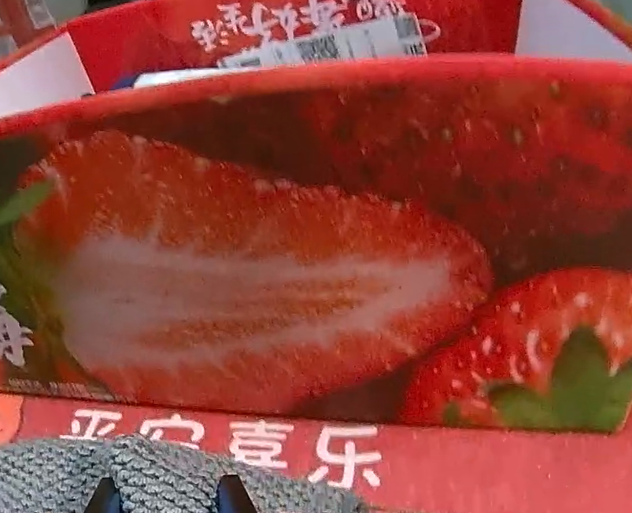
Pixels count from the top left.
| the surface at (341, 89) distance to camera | 14 centimeters |
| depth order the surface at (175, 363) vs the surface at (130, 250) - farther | The surface at (175, 363) |
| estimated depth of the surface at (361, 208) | 16 centimeters |
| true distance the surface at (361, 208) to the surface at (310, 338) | 5 centimeters |
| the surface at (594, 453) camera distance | 18 centimeters |
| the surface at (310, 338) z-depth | 19 centimeters |
